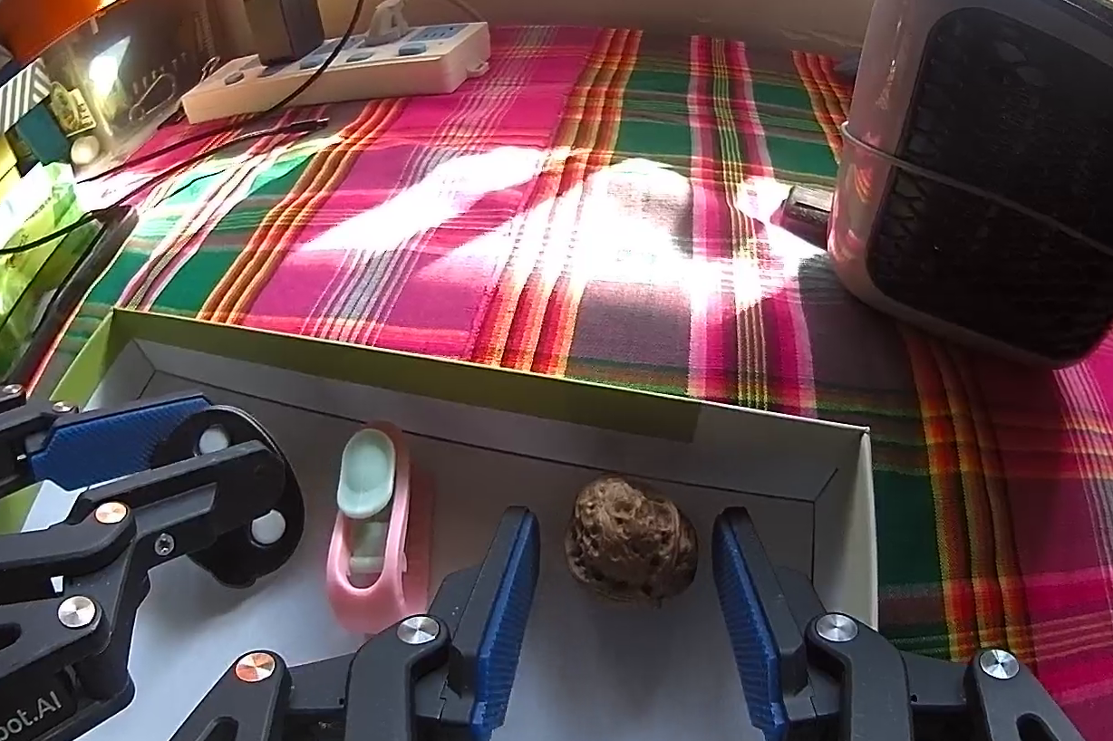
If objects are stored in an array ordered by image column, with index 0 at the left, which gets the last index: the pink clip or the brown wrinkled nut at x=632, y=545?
the brown wrinkled nut

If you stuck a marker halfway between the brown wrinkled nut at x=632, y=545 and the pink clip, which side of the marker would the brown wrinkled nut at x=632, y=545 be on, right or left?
right

